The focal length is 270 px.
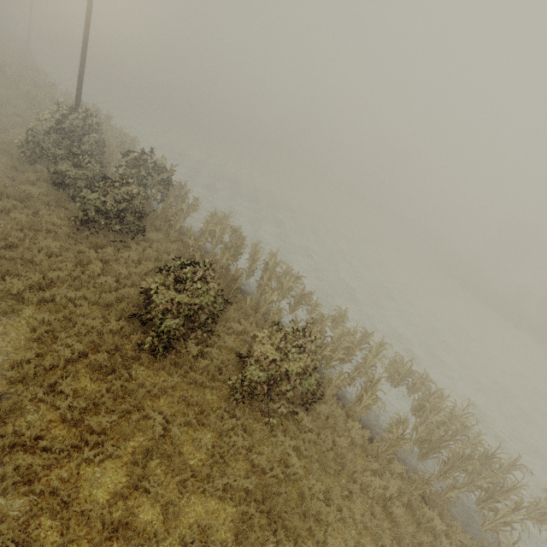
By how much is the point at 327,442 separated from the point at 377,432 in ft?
9.30

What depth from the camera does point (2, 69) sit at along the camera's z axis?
83.9 feet

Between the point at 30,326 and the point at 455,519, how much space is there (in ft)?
44.7

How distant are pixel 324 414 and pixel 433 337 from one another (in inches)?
556

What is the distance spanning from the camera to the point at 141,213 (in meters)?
11.9

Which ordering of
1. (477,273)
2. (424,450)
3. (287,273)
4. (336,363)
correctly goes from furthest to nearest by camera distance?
(477,273)
(287,273)
(336,363)
(424,450)

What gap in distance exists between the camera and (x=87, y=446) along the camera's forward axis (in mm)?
6051

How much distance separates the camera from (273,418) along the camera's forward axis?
316 inches

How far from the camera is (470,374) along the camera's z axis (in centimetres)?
1702

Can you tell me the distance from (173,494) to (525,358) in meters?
30.5

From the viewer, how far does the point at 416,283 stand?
2916 cm

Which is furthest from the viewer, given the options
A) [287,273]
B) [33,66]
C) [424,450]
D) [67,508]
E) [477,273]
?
[477,273]

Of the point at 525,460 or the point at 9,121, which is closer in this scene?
the point at 525,460

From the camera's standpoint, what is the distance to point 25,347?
7.18 m

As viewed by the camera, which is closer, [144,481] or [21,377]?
[144,481]

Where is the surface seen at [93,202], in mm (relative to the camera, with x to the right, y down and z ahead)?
(-7364, -2921, 11195)

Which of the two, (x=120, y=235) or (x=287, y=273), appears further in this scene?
(x=287, y=273)

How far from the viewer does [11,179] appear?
43.3 feet

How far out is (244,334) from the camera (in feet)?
35.6

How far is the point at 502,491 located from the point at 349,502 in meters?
5.24

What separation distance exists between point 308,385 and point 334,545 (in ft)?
11.2
